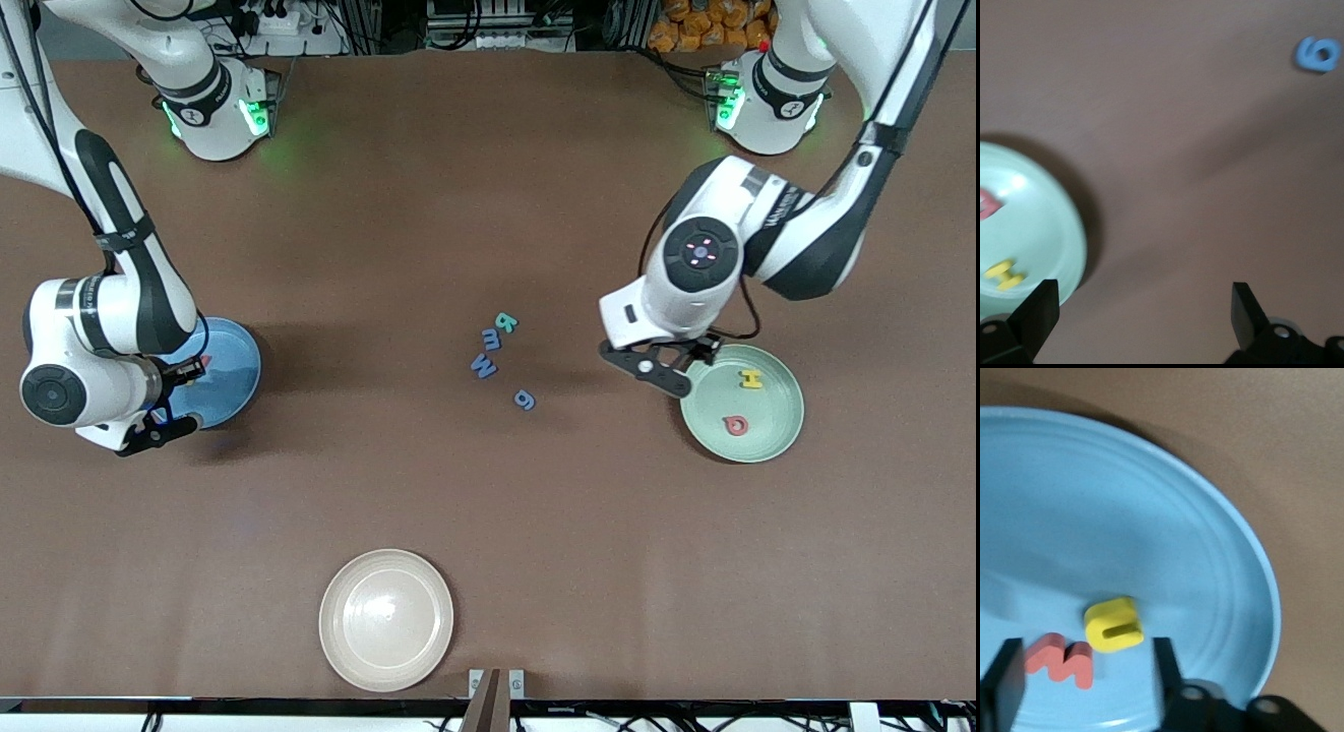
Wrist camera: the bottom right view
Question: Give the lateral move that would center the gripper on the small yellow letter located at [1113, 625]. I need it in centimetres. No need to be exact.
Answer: Right: 1 cm

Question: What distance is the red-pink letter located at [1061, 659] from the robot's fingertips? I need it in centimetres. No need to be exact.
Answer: 3 cm

